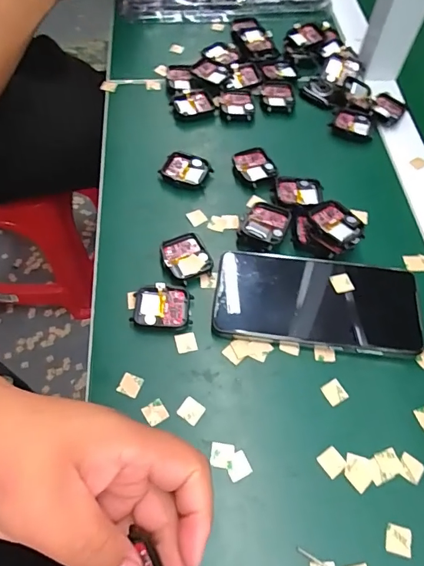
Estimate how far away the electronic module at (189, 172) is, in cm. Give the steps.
Edges: (166, 159), (213, 172)
Physical size ≈ 4.8 cm
Size in pixels = √((213 − 166)² + (172 − 159)²) = 49 px
Focal length ≈ 430 px
Distance = focal length × physical size ÷ size in pixels = 430 × 4.8 ÷ 49 = 42.1 cm
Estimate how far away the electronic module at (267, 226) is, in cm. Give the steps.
Edges: (240, 221), (285, 235)
Physical size ≈ 4.2 cm
Size in pixels = √((285 − 240)² + (235 − 221)²) = 47 px
Distance = focal length × physical size ÷ size in pixels = 430 × 4.2 ÷ 47 = 38.4 cm
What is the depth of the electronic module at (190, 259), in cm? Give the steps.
Edges: (163, 241), (186, 284)
Physical size ≈ 4.2 cm
Size in pixels = √((186 − 163)² + (284 − 241)²) = 49 px
Distance = focal length × physical size ÷ size in pixels = 430 × 4.2 ÷ 49 = 36.9 cm
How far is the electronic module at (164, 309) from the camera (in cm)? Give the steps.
Edges: (133, 308), (190, 308)
Physical size ≈ 4.6 cm
Size in pixels = 190 − 133 = 57 px
Distance = focal length × physical size ÷ size in pixels = 430 × 4.6 ÷ 57 = 34.7 cm
